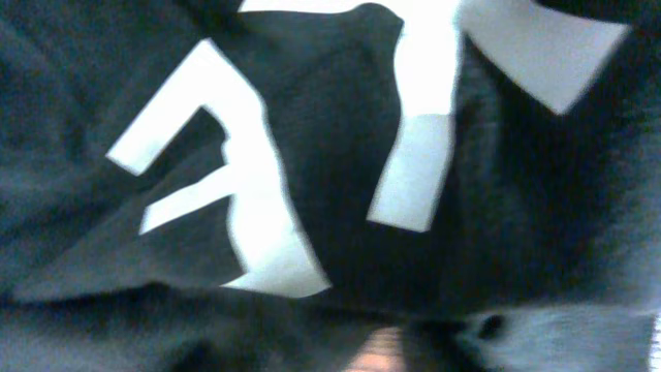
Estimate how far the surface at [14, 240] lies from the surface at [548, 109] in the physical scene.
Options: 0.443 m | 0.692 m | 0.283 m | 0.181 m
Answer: 0.181 m
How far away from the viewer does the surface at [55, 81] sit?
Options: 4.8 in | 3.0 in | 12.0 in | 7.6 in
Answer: 4.8 in
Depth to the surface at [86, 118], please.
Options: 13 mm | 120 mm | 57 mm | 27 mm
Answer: 120 mm
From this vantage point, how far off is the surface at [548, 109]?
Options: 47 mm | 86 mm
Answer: 86 mm
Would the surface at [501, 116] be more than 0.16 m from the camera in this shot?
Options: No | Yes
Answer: No
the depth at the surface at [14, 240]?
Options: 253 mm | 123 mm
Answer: 123 mm
